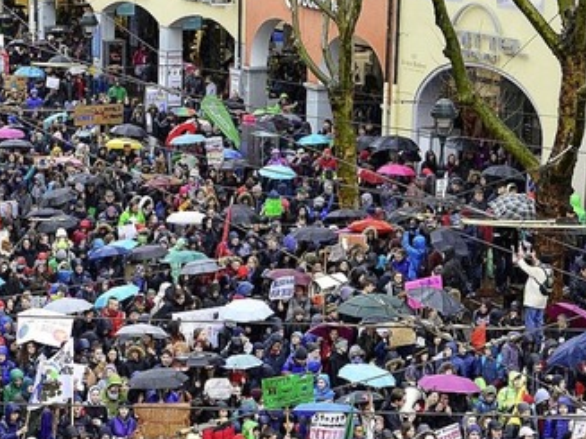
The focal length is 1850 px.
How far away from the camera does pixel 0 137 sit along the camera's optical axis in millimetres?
36453

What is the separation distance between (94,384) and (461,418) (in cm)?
417

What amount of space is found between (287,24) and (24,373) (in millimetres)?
23802

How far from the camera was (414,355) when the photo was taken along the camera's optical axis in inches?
895

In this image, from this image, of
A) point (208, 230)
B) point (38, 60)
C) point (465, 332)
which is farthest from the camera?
point (38, 60)

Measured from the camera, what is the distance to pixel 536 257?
25.7 meters

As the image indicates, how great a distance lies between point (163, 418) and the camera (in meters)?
19.5

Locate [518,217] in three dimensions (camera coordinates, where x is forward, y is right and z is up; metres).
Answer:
(27.34, 3.31, 0.02)

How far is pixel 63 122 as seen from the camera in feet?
132

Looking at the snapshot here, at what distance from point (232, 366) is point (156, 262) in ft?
18.3

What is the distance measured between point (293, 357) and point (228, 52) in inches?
1132

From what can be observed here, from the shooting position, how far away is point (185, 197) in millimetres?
31090

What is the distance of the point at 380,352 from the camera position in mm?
22951

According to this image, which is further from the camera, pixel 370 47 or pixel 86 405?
pixel 370 47

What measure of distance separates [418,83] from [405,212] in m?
8.81

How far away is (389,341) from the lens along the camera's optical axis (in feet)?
75.0

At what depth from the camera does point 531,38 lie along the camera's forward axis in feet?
117

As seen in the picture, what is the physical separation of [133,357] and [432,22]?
60.0ft

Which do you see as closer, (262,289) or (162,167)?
(262,289)

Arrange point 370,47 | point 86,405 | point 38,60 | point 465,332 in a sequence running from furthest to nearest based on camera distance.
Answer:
point 38,60 > point 370,47 > point 465,332 > point 86,405

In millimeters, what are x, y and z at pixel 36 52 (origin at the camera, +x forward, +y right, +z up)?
(54638, -7587, 4940)

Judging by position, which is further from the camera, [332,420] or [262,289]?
[262,289]

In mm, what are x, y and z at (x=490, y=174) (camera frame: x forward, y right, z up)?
(34259, 3616, 819)
